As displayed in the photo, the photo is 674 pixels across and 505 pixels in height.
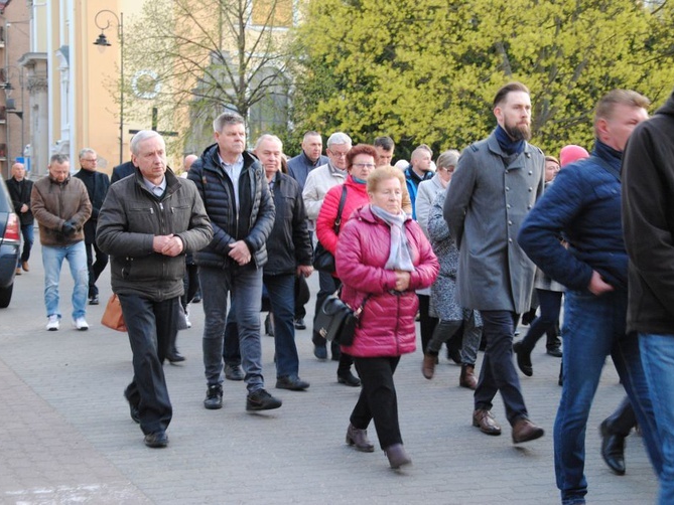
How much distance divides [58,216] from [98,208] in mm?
2693

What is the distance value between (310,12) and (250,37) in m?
6.84

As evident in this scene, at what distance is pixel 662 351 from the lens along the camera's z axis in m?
3.75

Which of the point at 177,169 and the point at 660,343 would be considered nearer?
the point at 660,343

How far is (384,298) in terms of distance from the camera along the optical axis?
6.20m

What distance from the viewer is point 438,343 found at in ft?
29.1

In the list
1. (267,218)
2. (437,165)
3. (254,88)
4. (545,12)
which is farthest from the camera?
(254,88)

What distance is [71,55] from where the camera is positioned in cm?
5551

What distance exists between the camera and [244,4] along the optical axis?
3319 centimetres

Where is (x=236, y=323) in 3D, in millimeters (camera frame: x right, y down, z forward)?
(-848, 598, 9142)

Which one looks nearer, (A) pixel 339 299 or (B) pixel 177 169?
(A) pixel 339 299

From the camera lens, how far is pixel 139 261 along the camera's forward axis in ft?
22.2

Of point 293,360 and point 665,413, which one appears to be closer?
point 665,413

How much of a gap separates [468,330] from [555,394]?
0.89 m

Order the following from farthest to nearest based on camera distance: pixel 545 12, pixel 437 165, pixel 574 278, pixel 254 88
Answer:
pixel 254 88 → pixel 545 12 → pixel 437 165 → pixel 574 278

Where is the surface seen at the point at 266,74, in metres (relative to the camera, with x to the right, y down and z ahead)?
(-2.22, -5.60, 34.21)

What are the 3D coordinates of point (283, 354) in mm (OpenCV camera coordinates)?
(-420, 804, 8544)

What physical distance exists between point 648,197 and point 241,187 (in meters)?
4.50

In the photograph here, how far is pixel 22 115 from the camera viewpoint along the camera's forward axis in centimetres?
7766

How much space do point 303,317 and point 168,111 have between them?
24872mm

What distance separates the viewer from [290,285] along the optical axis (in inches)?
341

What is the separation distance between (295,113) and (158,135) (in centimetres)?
2726

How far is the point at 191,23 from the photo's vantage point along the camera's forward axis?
117 ft
